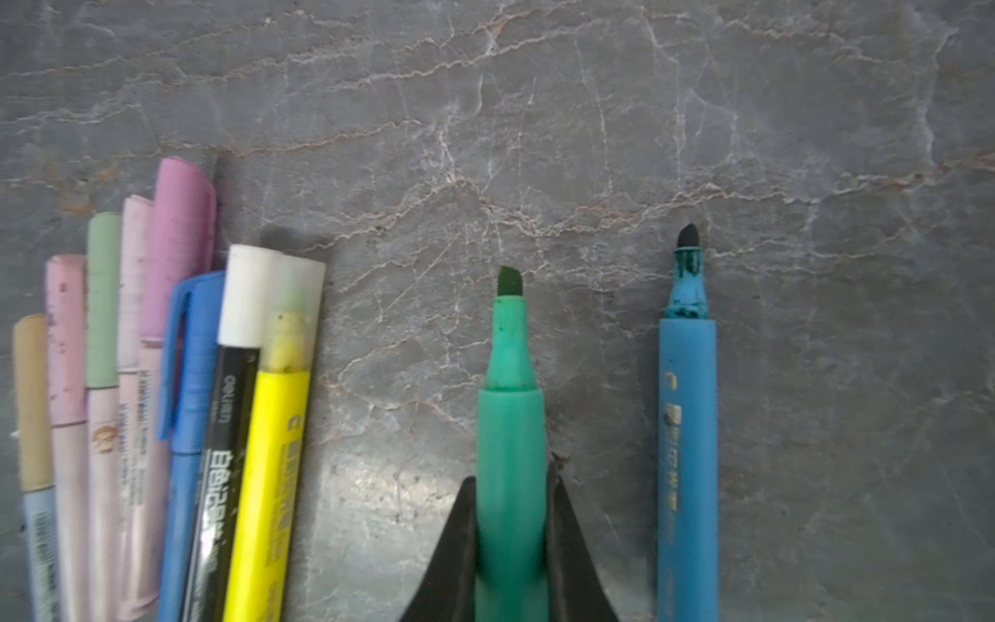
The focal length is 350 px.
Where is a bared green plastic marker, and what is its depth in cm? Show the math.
Location: (513, 592)
Endpoints: (478, 444), (545, 444)
Span in pixels = 545 − 478 = 67 px
True span ≈ 1.4 cm
Depth = focal length × true span ÷ span in pixels = 350 × 1.4 ÷ 67 = 7.3 cm
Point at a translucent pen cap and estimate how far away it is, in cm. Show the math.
Location: (298, 275)
Endpoints: (285, 372), (299, 258)
Span in pixels = √((299 − 285)² + (372 − 258)²) = 115 px
True span ≈ 3.5 cm
Depth = focal length × true span ÷ span in pixels = 350 × 3.5 ÷ 115 = 10.7 cm
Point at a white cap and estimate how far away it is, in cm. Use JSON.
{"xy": [250, 260], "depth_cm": 11.4}
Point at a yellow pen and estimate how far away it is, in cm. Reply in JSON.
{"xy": [264, 523], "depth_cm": 11.0}
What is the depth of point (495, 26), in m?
0.122
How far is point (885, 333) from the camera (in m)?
0.103
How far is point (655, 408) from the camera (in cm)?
10.9
